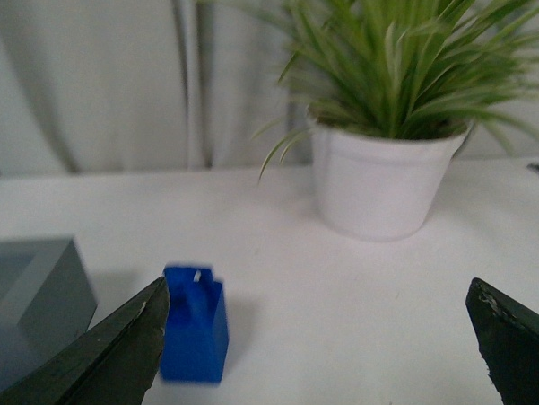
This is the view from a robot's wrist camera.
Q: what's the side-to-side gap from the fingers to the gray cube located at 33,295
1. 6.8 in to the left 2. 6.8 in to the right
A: 1
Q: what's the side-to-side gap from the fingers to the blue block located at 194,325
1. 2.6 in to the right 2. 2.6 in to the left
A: 2
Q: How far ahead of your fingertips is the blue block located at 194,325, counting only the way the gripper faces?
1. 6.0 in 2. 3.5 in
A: 2
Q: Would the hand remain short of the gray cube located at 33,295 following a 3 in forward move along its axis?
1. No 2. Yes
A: 2
